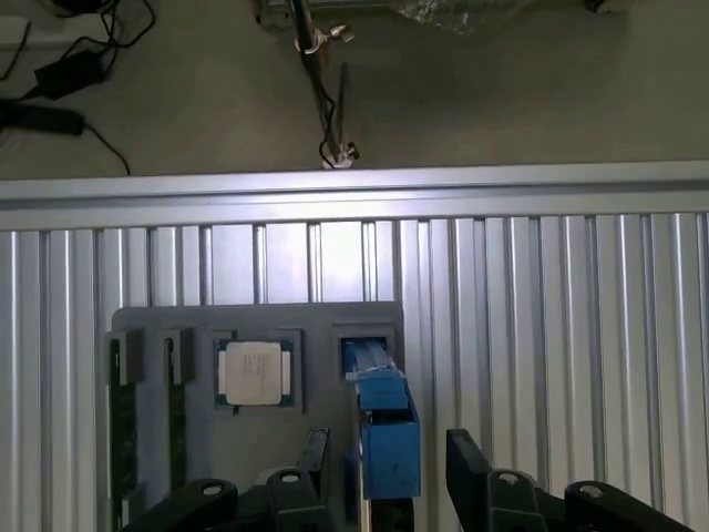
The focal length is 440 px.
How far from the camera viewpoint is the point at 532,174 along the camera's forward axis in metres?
0.314

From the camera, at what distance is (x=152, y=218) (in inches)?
12.44

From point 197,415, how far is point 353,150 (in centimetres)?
62.4

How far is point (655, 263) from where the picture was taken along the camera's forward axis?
312 millimetres

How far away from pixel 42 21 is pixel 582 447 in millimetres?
1550

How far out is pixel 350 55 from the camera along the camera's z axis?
1.169m

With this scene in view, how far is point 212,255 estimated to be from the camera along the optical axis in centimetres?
31.6

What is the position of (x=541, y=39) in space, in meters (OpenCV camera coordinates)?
(0.506, -0.625, 1.164)

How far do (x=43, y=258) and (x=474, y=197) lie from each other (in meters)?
0.319

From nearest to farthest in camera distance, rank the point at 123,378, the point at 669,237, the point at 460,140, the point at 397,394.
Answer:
the point at 397,394, the point at 123,378, the point at 669,237, the point at 460,140

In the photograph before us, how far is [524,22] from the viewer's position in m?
1.168

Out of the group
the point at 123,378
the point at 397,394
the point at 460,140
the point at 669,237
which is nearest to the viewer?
the point at 397,394

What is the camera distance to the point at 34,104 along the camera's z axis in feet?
3.894

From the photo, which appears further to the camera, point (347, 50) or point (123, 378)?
point (347, 50)

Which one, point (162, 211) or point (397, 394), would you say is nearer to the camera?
point (397, 394)

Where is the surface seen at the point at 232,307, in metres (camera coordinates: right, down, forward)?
(-0.086, 0.026, 0.309)

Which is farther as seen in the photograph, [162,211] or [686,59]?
[686,59]

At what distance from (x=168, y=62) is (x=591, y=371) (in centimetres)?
128.4

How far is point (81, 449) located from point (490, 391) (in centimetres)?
29.6

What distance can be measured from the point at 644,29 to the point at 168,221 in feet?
4.564

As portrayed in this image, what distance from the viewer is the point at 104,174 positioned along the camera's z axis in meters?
1.213

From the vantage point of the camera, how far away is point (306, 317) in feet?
1.010

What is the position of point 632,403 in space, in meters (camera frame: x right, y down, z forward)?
(0.198, 0.095, 0.307)
